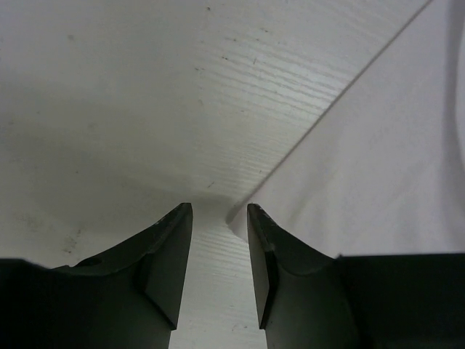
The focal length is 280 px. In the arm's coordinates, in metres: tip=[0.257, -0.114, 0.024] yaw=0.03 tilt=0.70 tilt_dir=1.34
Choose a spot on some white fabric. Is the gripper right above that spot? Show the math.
White fabric: pixel (372, 185)
Where the gripper would land: (213, 201)
Gap right in the image ≈ 0.103 m
Gap up in the image ≈ 0.005 m
Image right, in the arm's axes = (cos(yaw), sin(yaw)) = (cos(0.03), sin(0.03)) = (1.000, 0.030)
Image up, in the arm's axes = (-sin(yaw), cos(yaw)) = (-0.030, 1.000)
Move = gap right * image right + gap up * image up = 0.103 * (1.000, 0.030) + 0.005 * (-0.030, 1.000) = (0.103, 0.008) m
Goal = tip + move = (0.257, -0.114) + (0.103, 0.008) = (0.360, -0.106) m
Length of the move = sqrt(0.103^2 + 0.008^2) = 0.103 m
Lined up (within 0.02 m)? 0.103 >= 0.02, so no
